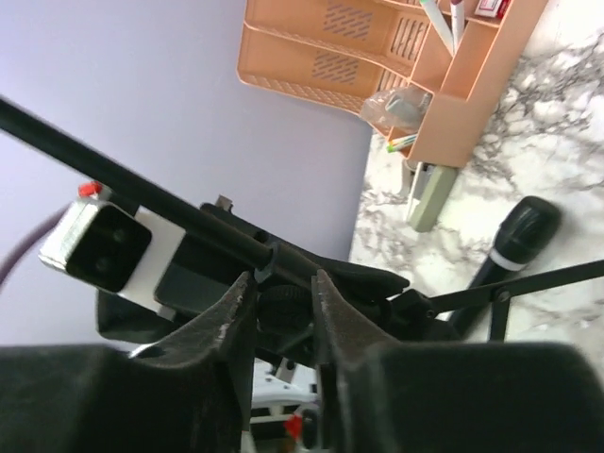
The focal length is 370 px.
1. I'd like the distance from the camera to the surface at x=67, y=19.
23.6 in.
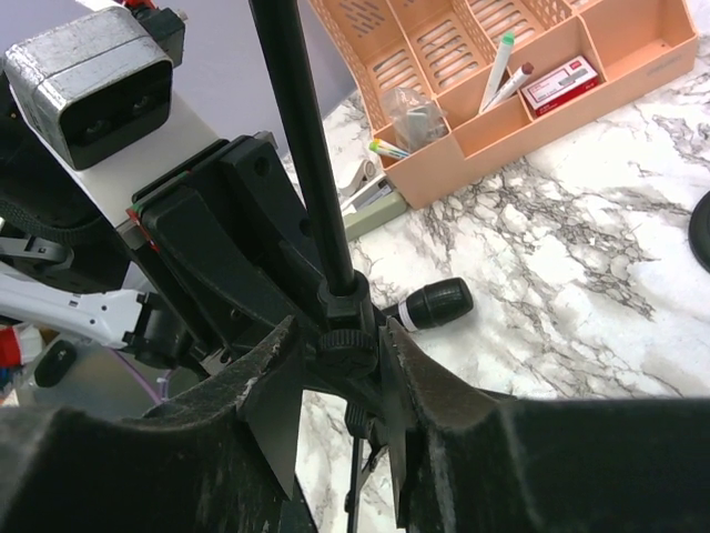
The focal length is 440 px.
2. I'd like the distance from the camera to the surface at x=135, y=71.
5.2 in.
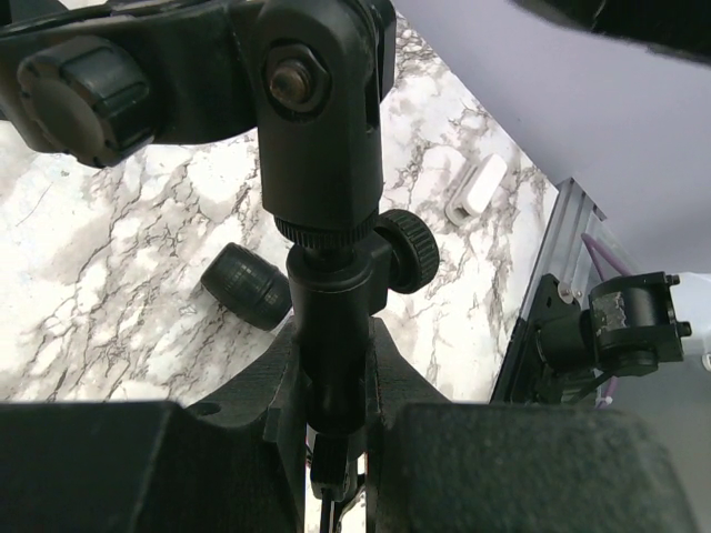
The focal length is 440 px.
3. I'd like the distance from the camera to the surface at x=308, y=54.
2.4 in.
